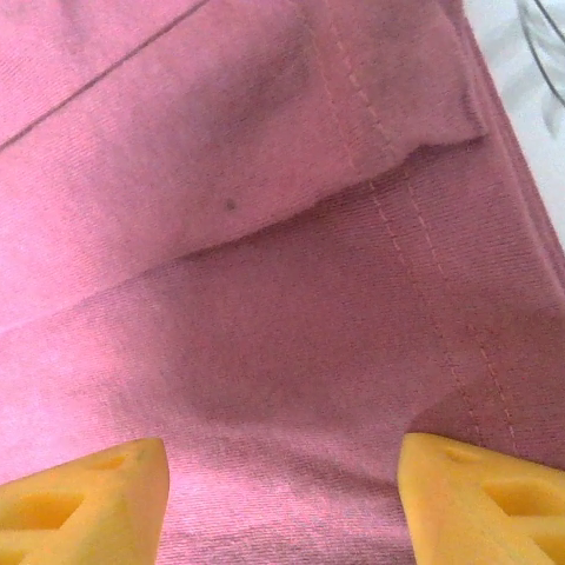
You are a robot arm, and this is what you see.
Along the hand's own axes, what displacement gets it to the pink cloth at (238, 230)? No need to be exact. Left 1cm, then up 4cm, then forward 2cm.
